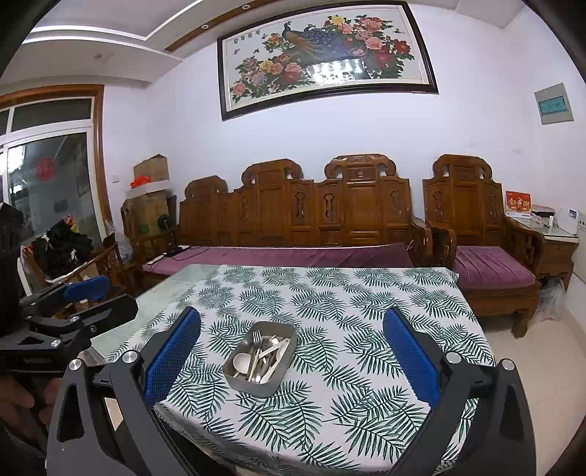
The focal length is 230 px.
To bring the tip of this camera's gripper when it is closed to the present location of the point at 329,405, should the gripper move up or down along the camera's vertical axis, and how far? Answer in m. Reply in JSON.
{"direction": "down", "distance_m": 0.285}

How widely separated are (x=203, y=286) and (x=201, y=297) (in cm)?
9.4

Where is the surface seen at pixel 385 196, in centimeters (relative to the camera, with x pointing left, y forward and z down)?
(-66.2, 147.2, -35.6)

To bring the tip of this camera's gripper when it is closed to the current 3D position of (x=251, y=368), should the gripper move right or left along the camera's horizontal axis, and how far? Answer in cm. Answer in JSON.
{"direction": "left", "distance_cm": 9.9}

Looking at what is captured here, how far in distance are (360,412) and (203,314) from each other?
616 mm

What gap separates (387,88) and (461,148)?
70.2 cm

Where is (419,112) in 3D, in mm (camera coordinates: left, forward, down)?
(-930, 1236, -983)

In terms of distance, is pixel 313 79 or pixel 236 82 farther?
pixel 236 82

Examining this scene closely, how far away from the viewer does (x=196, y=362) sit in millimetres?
517

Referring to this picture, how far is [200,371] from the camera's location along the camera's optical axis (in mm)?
483

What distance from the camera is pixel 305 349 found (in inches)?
21.55

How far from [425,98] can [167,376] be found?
190.2 centimetres

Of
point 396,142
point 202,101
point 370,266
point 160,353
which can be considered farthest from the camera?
point 202,101

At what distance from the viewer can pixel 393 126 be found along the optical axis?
1.344 metres

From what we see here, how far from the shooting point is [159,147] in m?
2.100

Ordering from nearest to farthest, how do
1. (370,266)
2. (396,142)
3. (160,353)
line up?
(160,353)
(370,266)
(396,142)

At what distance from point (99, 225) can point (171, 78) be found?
1822mm

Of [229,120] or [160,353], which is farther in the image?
[229,120]

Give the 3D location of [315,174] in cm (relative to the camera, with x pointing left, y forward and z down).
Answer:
(-18.5, 165.6, -55.5)

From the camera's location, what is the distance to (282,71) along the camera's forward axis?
4.715 feet

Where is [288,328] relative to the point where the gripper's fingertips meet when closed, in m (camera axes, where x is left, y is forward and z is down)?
(0.009, 0.450, 0.182)

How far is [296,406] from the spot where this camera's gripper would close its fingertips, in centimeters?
38.2

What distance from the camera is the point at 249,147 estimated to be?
5.791 feet

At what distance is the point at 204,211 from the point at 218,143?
652 mm

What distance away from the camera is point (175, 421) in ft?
1.082

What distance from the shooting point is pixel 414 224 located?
45.67 inches

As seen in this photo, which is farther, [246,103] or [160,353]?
[246,103]
